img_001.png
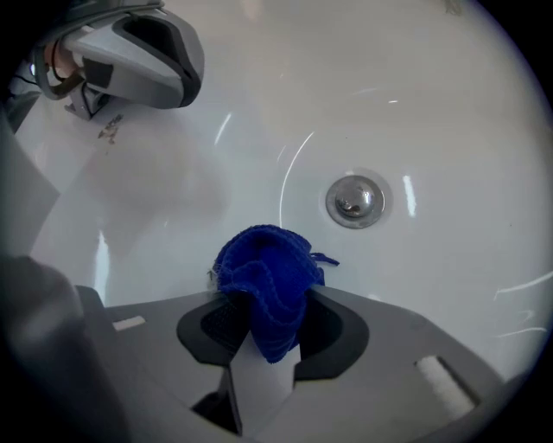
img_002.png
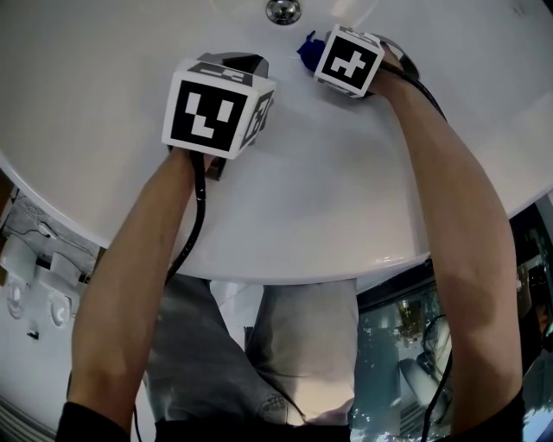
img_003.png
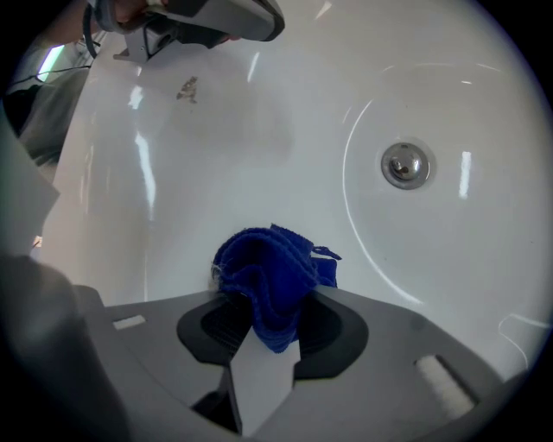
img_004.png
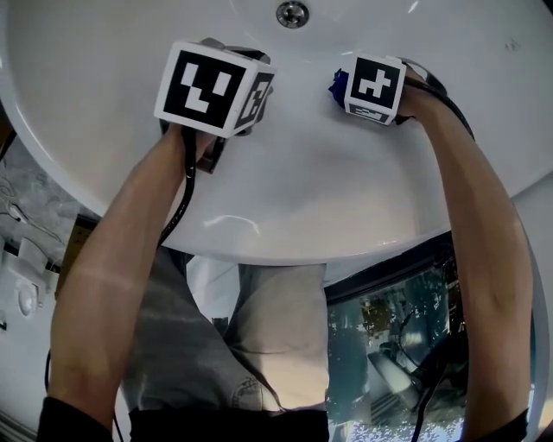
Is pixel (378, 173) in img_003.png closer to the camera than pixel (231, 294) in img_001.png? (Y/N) N
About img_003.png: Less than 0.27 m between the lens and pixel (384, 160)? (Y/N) Y
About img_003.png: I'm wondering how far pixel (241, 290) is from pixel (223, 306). 0.014 m
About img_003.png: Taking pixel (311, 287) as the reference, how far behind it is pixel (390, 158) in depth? 0.053 m
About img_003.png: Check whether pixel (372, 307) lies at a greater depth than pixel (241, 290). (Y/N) N
